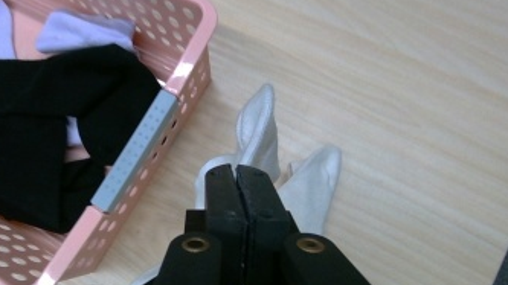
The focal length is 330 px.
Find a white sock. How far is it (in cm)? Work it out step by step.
Location: (305, 192)
Opposite edges: (287, 180), (332, 193)
Apparent span = √((332 - 287)² + (193 - 180)²) = 47 px
Physical span ≈ 3.6 cm
Distance = focal length · physical span / apparent span = 330 · 3.6 / 47 = 25.3 cm
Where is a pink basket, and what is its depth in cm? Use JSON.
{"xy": [25, 258], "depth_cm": 22.1}
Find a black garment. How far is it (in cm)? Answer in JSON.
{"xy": [92, 84], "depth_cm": 27.3}
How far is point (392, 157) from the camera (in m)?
0.252
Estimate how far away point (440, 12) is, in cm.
27.3
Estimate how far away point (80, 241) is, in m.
0.182
